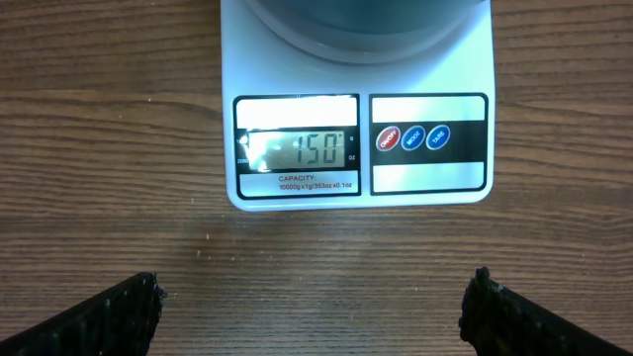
Guess how far pixel (213,115) is from the lens. (in centimeters)
Answer: 19.2 cm
How much distance separates the camera from pixel (354,249)? (in centimeters)
Answer: 19.4 cm
From this vantage point, how far off is pixel (109,247)? (in centimeters)
Answer: 18.4 cm
Depth of pixel (376,28) from the viewer? (in centimeters)
Answer: 13.3 cm
